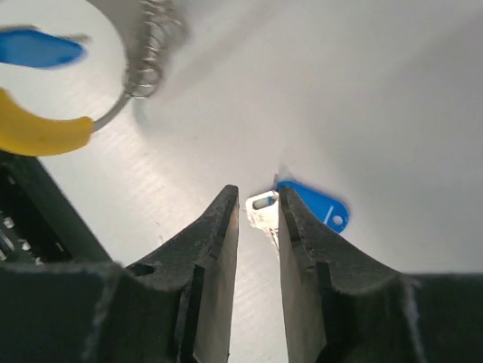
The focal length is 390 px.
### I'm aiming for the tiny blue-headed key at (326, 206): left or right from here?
right

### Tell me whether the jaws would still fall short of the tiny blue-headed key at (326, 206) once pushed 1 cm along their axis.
yes

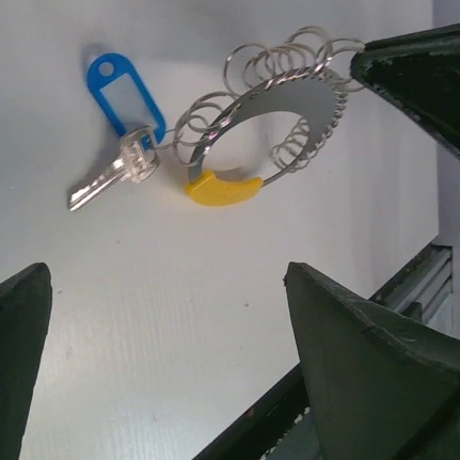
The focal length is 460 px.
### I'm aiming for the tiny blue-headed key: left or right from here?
left

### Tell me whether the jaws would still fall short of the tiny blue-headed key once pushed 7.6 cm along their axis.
yes

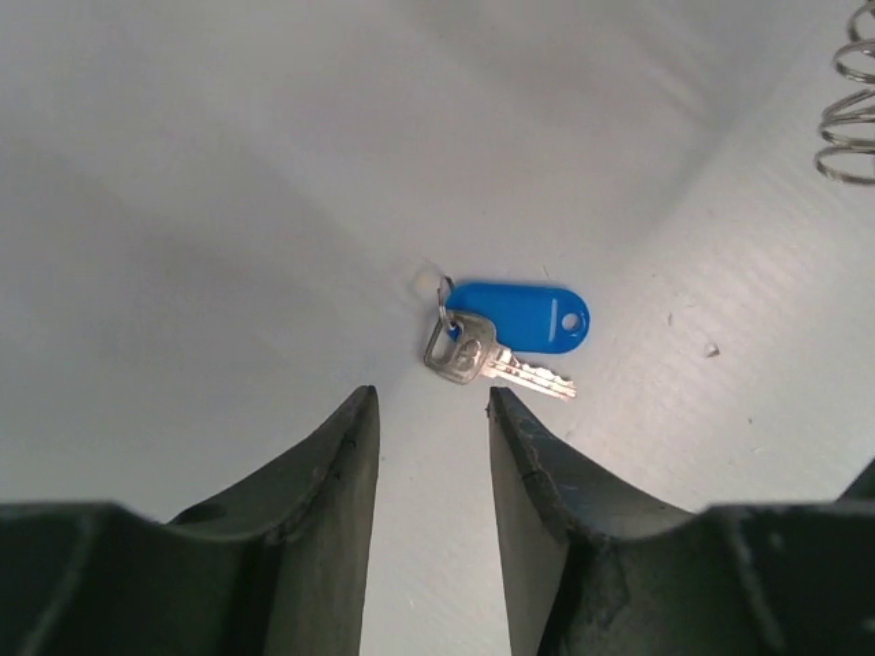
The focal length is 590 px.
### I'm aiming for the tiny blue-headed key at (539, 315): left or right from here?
right

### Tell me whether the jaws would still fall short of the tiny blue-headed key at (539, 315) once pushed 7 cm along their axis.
no

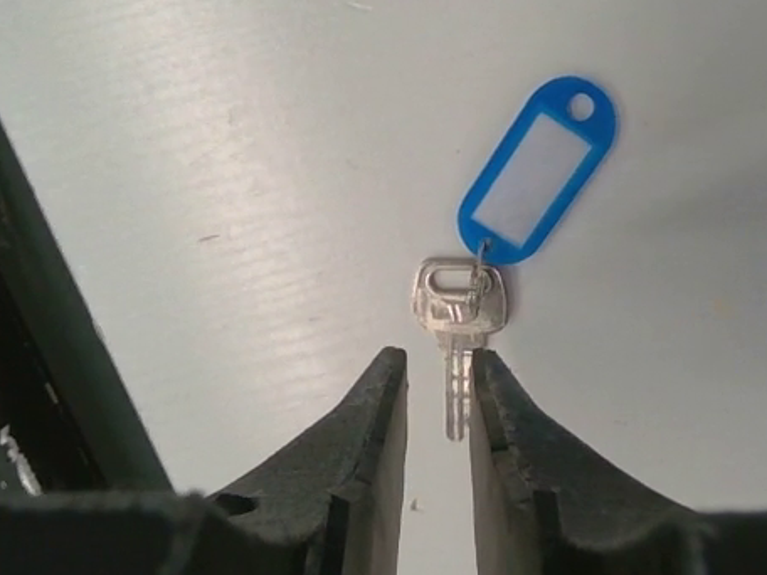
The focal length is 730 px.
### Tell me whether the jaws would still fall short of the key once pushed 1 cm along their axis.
yes

